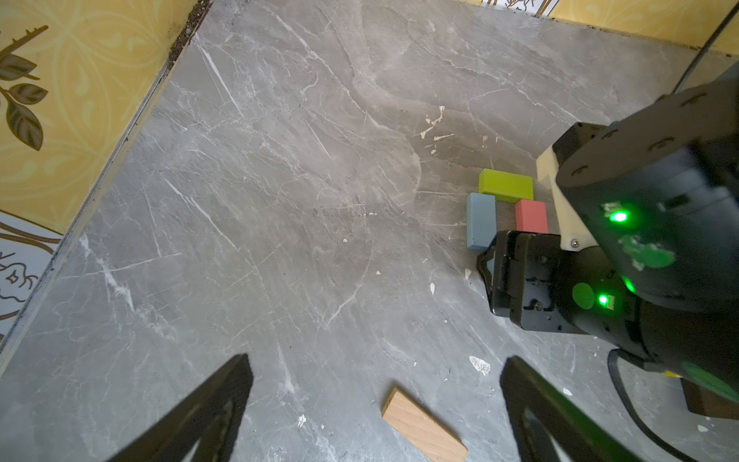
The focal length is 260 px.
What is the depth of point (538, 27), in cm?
42.6
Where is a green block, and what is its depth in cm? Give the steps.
Pixel: (512, 186)
Endpoints: (479, 181), (533, 191)
Apparent span = sqrt((533 - 479)^2 + (191 - 181)^2) = 55 px
Actual span ≈ 6.4 cm
Depth = focal length * actual span / apparent span = 260 * 6.4 / 55 = 30.3 cm
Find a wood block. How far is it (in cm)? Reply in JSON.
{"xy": [529, 209], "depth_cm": 29.8}
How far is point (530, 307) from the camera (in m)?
0.175
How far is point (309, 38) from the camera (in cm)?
38.8
